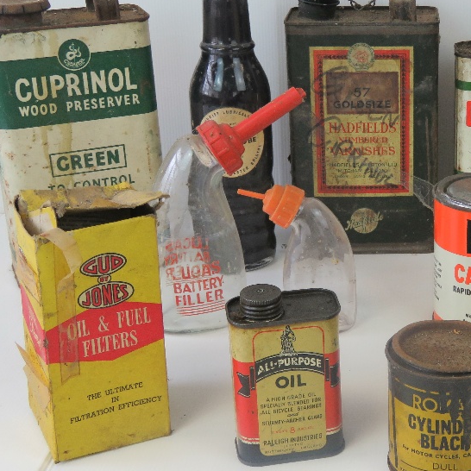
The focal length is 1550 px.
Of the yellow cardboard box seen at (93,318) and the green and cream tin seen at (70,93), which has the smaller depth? The yellow cardboard box
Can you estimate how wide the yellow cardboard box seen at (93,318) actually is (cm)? 8.4 cm
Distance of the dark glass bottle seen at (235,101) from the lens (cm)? 116.8 cm
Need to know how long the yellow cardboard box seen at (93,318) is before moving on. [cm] 16.3 cm
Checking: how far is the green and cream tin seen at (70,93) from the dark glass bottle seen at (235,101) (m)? 0.123 m
